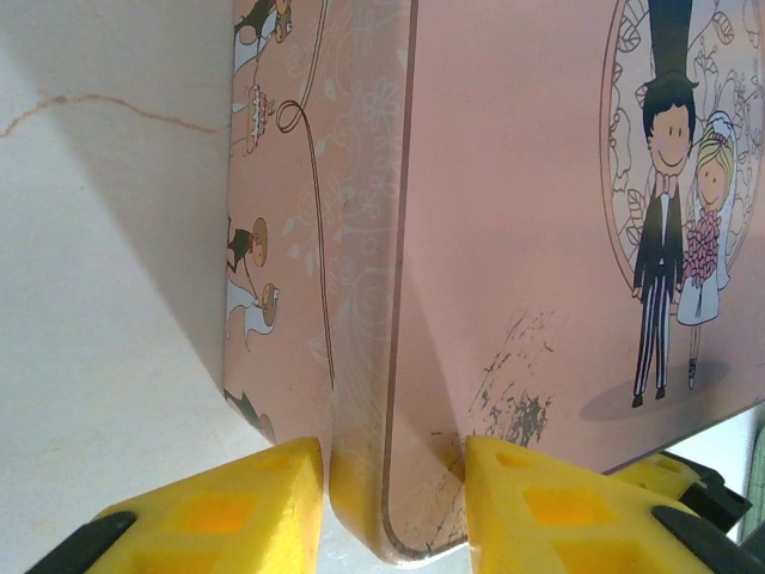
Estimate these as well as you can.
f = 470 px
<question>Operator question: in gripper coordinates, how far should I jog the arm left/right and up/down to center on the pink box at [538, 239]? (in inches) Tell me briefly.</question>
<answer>Go 1.2 in right and 1.5 in up.</answer>
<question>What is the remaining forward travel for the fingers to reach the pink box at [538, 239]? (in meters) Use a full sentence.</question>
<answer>Projected onto the approach axis, the distance from the fingertips to the pink box at [538, 239] comes to 0.023 m.</answer>
